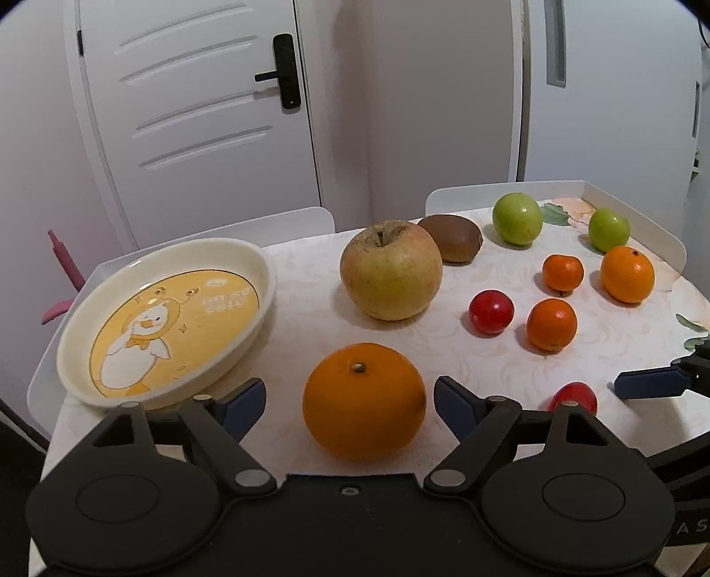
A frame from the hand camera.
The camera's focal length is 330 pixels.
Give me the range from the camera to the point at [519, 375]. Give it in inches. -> Looks like 7.5 in.
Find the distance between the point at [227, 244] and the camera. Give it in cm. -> It's about 29.3 cm away.
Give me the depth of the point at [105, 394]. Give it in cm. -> Maybe 18.9 cm.
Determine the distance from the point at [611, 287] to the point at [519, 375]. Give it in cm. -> My estimate is 14.3 cm.
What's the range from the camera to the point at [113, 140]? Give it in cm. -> That's 82.4 cm.
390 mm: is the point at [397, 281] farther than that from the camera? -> no
